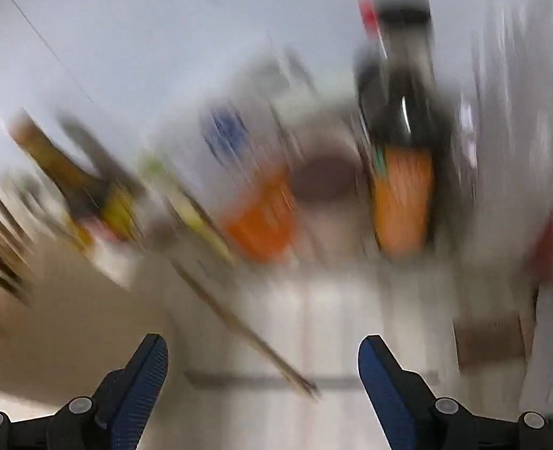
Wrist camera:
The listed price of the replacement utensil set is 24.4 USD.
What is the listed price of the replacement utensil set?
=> 24.4 USD
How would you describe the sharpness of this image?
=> Very blurry
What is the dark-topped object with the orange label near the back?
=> A bottle
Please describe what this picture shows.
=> A blurred view from above a gripper shows a pale surface with thin sticks lying on it, a beige container on the left, and a dark bottle with an orange label among other items at the back.
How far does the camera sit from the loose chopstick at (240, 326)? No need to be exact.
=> 33 cm.
